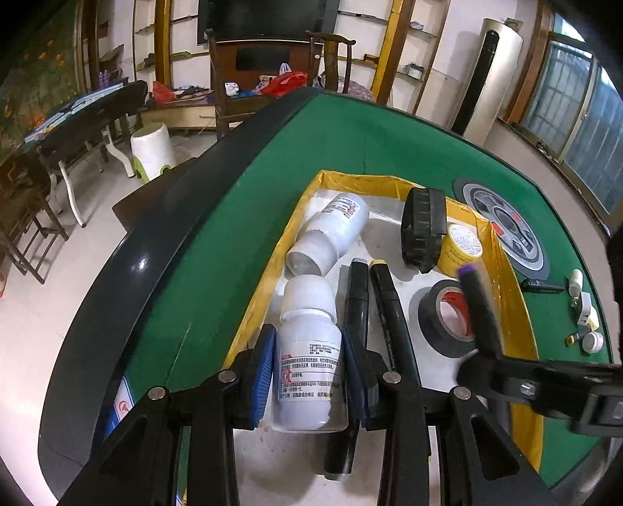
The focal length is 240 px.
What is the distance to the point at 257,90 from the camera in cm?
167.9

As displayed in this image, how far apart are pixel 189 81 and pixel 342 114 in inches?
97.66

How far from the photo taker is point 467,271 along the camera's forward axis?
0.355ft

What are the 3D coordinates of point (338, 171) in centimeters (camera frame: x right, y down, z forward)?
(3.7, -11.6, 26.7)

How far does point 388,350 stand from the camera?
0.135 metres

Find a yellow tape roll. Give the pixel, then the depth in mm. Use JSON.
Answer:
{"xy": [461, 249], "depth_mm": 169}

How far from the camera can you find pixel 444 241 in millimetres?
182

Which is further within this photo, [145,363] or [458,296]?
[458,296]

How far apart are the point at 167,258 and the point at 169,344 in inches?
2.60

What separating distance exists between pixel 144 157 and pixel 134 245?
1.550 meters

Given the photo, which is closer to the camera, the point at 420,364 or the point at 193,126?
the point at 420,364

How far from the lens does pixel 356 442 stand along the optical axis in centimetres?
10.4

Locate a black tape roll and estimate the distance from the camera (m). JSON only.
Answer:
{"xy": [444, 318], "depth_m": 0.155}

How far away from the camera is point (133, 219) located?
0.547 metres

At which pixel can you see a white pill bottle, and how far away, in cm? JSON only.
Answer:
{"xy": [309, 362], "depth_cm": 9.1}

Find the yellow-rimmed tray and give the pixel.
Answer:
(513, 280)

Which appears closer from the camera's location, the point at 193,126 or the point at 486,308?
the point at 486,308

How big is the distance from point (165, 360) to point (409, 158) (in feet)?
1.326

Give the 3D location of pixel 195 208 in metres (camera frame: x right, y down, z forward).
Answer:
(-0.101, -0.054, 0.195)

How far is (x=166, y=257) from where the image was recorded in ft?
0.520

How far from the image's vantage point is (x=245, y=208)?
205mm
